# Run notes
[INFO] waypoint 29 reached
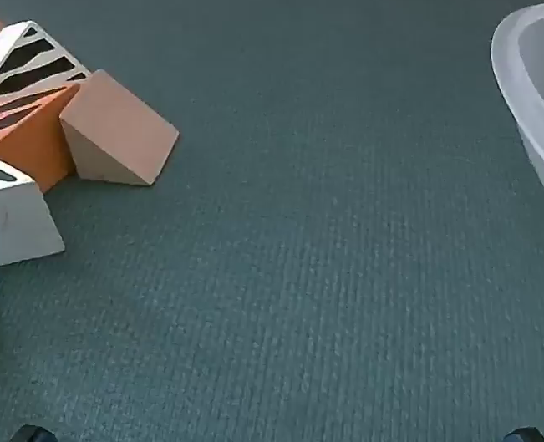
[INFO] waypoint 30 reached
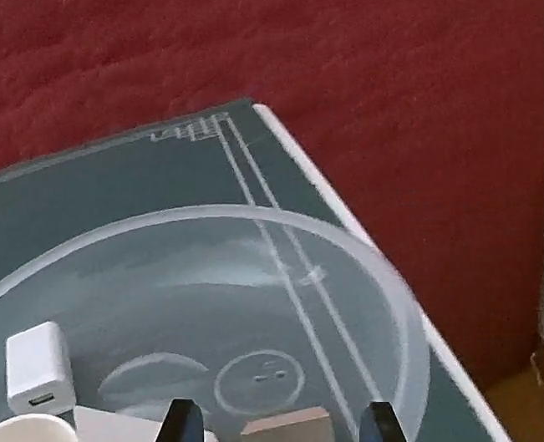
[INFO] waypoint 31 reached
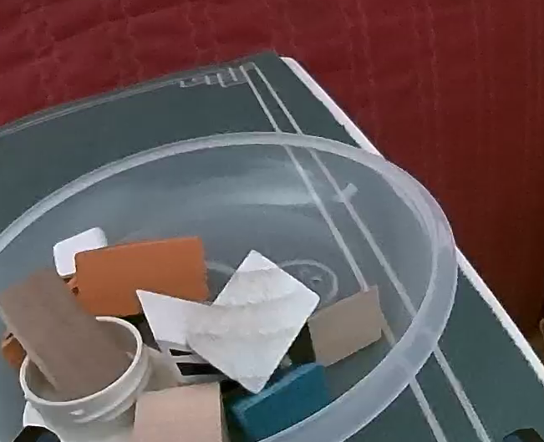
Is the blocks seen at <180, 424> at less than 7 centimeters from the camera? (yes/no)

no

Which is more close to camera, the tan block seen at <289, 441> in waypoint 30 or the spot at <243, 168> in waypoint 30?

the tan block seen at <289, 441> in waypoint 30

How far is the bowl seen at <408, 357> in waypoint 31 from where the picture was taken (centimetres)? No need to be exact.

about 15 centimeters

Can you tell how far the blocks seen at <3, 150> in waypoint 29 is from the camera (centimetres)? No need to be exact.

about 14 centimeters

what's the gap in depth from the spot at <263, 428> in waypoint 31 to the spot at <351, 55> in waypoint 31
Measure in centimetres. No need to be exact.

about 51 centimeters

